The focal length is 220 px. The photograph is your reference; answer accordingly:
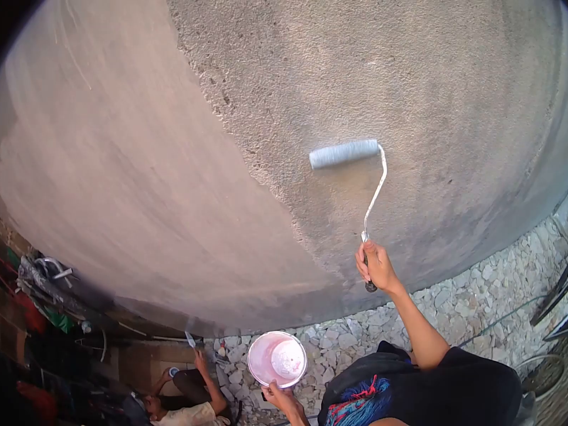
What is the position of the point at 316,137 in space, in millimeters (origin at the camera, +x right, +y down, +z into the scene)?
(50, -119, 330)

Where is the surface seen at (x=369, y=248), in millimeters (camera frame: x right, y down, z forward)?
(159, 67, 386)

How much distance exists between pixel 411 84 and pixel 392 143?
118 millimetres

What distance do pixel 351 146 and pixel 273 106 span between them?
13.5 centimetres

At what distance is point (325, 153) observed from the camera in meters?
0.327

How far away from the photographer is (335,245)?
590mm

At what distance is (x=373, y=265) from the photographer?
0.390m

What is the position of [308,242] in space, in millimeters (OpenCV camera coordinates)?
(63, 77, 560)

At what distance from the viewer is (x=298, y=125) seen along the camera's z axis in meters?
0.310

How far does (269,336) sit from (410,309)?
393 millimetres

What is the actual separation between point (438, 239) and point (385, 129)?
61.5cm

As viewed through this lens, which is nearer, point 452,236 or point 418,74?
point 418,74

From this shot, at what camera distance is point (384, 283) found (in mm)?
385

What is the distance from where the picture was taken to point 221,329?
1.475 meters

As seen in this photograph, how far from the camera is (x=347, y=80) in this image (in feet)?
0.846

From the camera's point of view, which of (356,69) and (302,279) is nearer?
(356,69)

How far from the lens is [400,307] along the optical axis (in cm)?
37.4

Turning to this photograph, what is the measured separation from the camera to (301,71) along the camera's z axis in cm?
24.5

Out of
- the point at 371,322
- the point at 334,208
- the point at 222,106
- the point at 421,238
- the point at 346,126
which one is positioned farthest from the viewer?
the point at 371,322

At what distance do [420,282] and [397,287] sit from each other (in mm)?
1055

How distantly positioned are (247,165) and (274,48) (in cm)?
19.0

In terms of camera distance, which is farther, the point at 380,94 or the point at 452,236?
the point at 452,236

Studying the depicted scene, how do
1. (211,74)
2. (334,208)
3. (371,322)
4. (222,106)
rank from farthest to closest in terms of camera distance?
(371,322) > (334,208) > (222,106) > (211,74)
